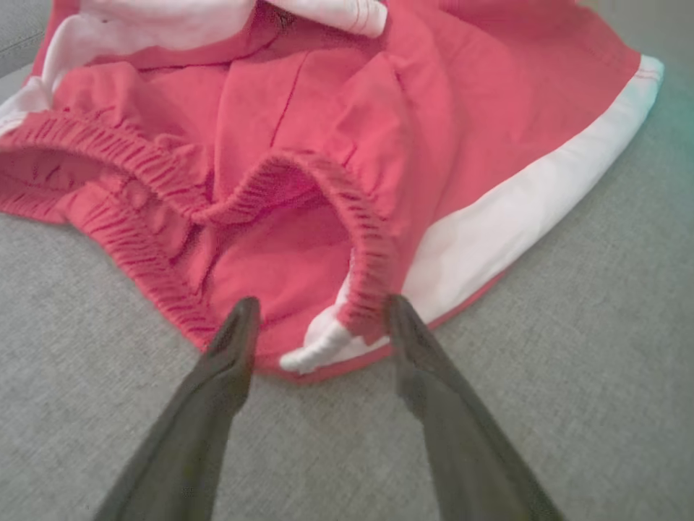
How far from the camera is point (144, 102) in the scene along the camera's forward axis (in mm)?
143

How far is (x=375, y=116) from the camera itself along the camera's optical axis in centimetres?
13.2

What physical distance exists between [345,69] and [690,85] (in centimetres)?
25.4

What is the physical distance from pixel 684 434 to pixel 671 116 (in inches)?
7.79

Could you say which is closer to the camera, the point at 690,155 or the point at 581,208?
the point at 581,208

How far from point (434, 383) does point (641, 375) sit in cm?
11.1

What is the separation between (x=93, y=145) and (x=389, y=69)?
0.401 ft

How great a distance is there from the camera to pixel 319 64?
17.3 cm

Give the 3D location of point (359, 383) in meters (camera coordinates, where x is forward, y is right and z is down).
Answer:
(0.114, 0.004, 0.040)

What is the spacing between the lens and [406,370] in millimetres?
81

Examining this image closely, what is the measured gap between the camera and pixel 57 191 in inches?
5.23

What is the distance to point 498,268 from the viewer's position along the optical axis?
14.0cm

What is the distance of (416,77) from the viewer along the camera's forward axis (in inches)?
6.47

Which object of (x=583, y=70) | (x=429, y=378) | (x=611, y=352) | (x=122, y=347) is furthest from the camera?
(x=583, y=70)

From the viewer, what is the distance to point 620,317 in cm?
14.5

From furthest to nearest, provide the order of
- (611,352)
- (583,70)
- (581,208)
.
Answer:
(583,70) → (581,208) → (611,352)

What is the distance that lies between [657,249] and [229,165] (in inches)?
7.61

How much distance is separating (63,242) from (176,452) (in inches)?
4.71

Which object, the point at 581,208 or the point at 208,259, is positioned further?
the point at 581,208

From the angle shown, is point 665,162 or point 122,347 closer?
point 122,347

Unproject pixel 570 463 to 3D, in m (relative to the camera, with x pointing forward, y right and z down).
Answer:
(0.114, 0.072, 0.065)

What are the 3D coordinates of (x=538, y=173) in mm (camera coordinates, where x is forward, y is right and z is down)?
(165, 85, -39)

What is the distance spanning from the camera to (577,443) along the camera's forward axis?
0.117 metres
